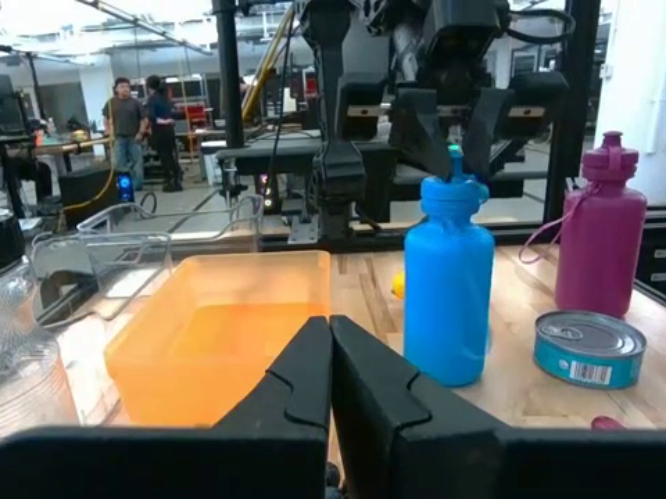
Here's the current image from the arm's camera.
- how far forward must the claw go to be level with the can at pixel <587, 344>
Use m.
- 0.241 metres
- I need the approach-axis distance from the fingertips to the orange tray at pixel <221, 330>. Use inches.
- 14.5 inches
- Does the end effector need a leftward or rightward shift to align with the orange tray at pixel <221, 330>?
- left
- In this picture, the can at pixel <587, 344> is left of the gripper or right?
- right
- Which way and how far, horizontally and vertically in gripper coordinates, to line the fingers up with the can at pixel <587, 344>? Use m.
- 0.248 metres to the right, 0.150 metres down
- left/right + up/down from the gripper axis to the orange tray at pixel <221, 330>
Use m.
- 0.090 metres to the left, 0.209 metres down
